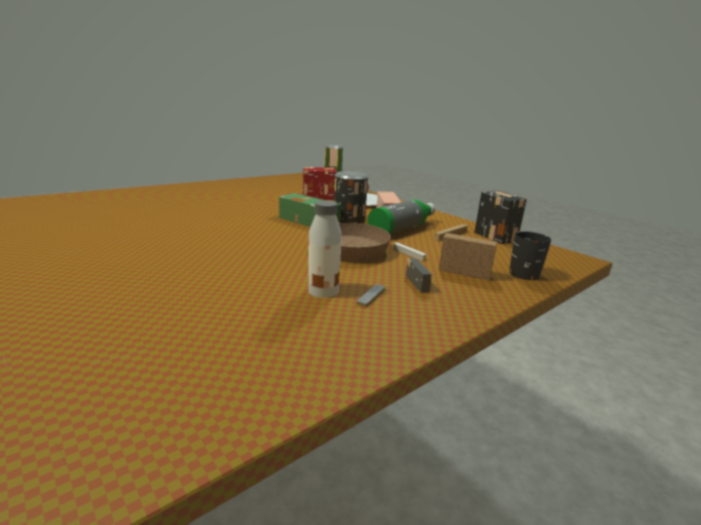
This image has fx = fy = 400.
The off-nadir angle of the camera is 68°.
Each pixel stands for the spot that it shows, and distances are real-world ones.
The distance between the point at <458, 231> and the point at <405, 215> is 12.9 cm.
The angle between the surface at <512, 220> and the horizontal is 90°.
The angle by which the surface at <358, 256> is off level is 71°.
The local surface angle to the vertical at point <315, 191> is 0°.
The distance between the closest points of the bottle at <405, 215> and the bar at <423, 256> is 4.4 cm.
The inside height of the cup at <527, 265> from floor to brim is 6.6 cm.
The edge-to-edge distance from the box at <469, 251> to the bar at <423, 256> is 3.4 cm.
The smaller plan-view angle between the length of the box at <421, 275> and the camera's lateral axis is 76°.
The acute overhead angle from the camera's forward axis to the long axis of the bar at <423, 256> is 42°.
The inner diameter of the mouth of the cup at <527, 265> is 5.4 cm.
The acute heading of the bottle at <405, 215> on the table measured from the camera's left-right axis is 46°.
